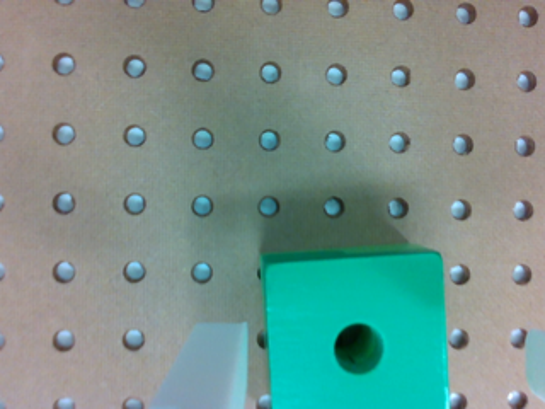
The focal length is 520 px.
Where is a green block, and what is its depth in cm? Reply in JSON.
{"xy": [355, 316], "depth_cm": 16.2}
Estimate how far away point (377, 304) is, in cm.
16.2
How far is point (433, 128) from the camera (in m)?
0.196
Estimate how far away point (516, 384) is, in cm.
19.9
